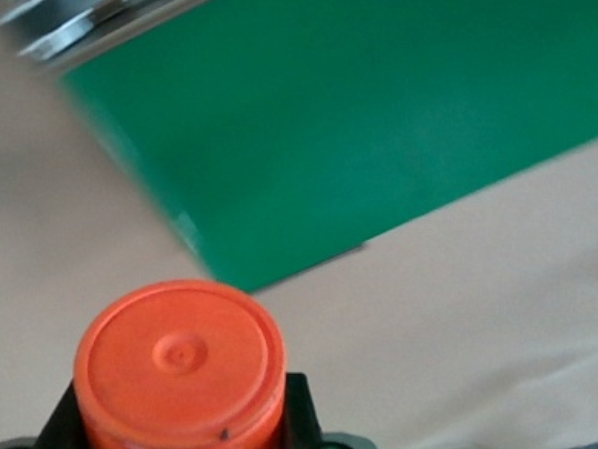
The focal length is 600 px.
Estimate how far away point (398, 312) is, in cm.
46.1
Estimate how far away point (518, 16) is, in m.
0.23
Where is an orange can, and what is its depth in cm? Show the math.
Position in the image: (180, 362)
Endpoints: (82, 411), (282, 411)
Apparent size = 282 - 82 = 200 px
Real size ≈ 4.1 cm
Depth = focal length * real size / apparent size = 600 * 4.1 / 200 = 12.3 cm
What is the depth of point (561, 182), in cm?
40.1
